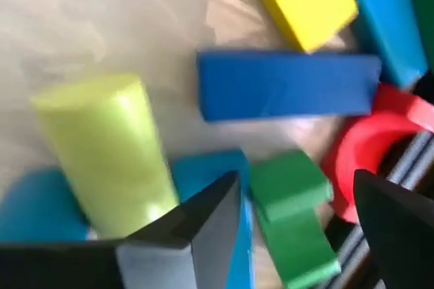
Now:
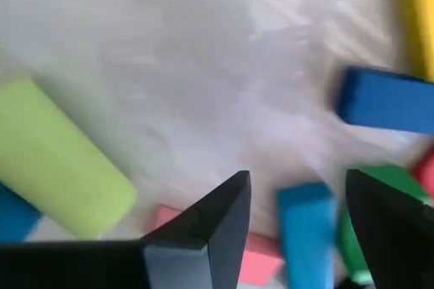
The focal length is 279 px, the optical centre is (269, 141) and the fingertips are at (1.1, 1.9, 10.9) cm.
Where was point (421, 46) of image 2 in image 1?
[280, 11]
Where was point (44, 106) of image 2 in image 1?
out of view
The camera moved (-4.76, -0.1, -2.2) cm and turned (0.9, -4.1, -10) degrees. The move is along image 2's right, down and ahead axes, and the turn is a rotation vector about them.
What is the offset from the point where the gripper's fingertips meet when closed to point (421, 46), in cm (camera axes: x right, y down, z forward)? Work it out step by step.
In image 1: (280, 11)
Lens distortion: small
With the camera's turn undone = (280, 11) rotated by (-0.9, 4.1, 10) degrees = (322, 21)
Disparity in x = 322 - 421 = -99 px
Pixels from centre = 322 - 269 = 53 px
Depth = (focal length * move right - pixels from centre * move ahead) / disparity = (279 * (-4.76) - 53 * (-2.2)) / (-99) = (-1328.04 - (-116.6)) / (-99) = -1211.44 / (-99) = 12.2 cm
Right of the camera = (x - centre x) * depth / focal length = (421 - 269) * 12.2 / 279 = 6.6 cm
Down from the camera = (y - centre y) * depth / focal length = (46 - 141) * 12.2 / 279 = -4.2 cm
Offset = (right, down, depth) - fingertips = (6.6, -4.2, 12.2) - (1.1, 1.9, 10.9) = (5.5, -6.1, 1.3) cm
Between the fingers? no
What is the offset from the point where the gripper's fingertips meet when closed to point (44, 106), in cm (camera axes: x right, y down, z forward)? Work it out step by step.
In image 1: out of view, so can't triangulate
Depth by eye: about 9.8 cm
Right of the camera = (x - centre x) * depth / focal length = (44 - 269) * 9.8 / 279 = -7.9 cm
Down from the camera = (y - centre y) * depth / focal length = (106 - 141) * 9.8 / 279 = -1.2 cm
Offset = (right, down, depth) - fingertips = (-7.9, -1.2, 9.8) - (1.1, 1.9, 10.9) = (-9.0, -3.1, -1.1) cm
Between the fingers? no
